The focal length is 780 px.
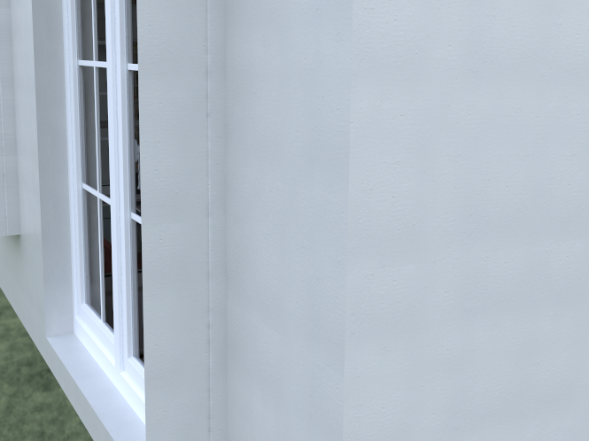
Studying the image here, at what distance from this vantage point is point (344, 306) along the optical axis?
72.4 inches

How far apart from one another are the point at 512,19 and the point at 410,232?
0.60 meters

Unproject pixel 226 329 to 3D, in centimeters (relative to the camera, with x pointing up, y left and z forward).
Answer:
(-34, 21, 249)

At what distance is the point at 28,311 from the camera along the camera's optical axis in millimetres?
5741

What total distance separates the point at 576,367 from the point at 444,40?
108 centimetres

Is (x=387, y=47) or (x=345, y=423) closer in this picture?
(x=387, y=47)

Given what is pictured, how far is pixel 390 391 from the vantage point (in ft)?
6.39

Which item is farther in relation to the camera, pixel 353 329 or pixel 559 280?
pixel 559 280

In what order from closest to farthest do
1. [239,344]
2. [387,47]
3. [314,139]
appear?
[387,47], [314,139], [239,344]

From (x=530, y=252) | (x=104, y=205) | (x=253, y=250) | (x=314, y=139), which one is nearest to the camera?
(x=314, y=139)

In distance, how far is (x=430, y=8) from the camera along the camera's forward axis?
1789 mm

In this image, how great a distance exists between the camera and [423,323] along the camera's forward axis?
1959mm

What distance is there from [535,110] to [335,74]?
58 centimetres

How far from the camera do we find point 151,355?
239 cm

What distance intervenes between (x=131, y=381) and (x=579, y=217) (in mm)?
1781

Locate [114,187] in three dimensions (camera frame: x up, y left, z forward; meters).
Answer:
(0.13, 0.67, 2.99)

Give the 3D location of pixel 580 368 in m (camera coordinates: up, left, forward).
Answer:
(-0.44, -0.84, 2.28)

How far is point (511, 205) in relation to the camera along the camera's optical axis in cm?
203

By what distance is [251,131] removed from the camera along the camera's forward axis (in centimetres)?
221

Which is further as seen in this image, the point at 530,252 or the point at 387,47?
the point at 530,252

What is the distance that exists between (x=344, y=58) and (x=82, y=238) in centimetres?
224

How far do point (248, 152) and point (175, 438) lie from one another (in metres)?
0.93

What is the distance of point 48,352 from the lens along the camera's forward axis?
520 centimetres
